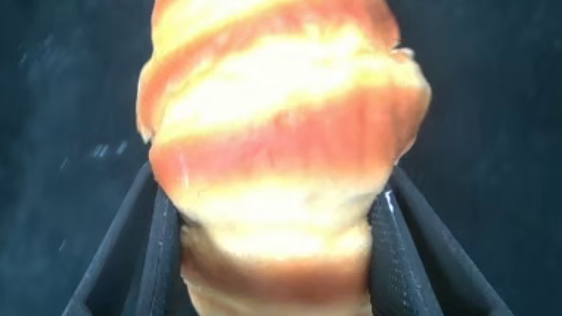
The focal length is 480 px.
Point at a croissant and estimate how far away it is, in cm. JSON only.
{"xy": [283, 90], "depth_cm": 8.8}
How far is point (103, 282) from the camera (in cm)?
8.2
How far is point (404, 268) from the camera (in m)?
0.083
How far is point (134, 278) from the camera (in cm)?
8.8
